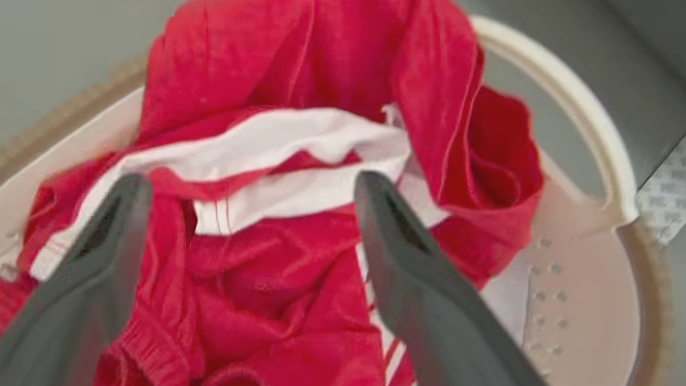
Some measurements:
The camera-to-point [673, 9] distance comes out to 361 mm.
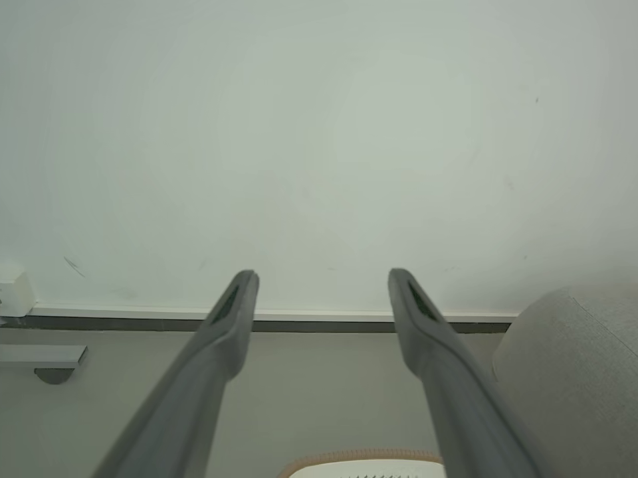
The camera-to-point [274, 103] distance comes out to 563 mm.
